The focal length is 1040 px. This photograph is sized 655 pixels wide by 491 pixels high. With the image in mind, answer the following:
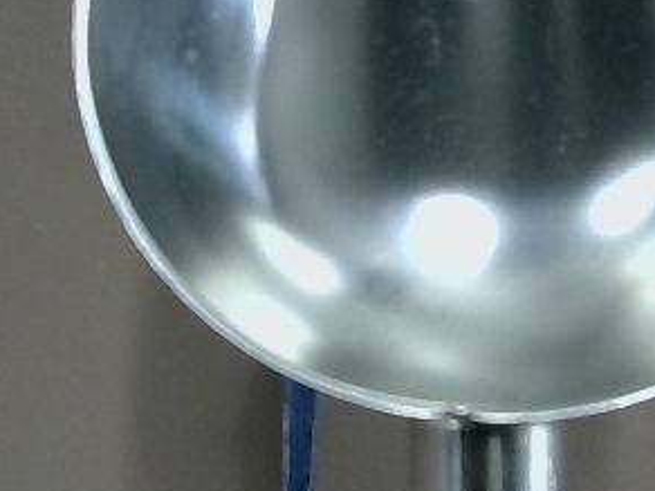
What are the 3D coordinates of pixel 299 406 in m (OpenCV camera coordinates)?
(-0.006, 0.034, 0.218)

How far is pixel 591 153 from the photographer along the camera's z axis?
0.431ft

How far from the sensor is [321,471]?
218 mm

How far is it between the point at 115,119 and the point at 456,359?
0.050 meters

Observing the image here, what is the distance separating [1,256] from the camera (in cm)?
22.5

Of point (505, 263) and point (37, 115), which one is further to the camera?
point (37, 115)

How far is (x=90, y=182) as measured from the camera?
8.78 inches

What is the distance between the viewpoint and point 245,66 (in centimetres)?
13.4

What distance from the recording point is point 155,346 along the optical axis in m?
0.221

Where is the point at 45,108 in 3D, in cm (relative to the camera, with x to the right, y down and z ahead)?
(-6.0, -2.9, 22.4)

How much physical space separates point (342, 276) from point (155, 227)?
0.023 m

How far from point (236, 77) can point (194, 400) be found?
104 mm

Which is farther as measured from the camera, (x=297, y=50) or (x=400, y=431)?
(x=400, y=431)

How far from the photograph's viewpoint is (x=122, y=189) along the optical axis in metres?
0.124

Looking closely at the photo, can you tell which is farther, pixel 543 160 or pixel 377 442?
pixel 377 442

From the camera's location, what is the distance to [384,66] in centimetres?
13.5

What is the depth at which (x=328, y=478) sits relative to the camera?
0.218 m

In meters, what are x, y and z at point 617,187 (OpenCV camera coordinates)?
(0.037, -0.007, 0.130)

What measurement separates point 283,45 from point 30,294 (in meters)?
0.112

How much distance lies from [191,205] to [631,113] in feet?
0.188
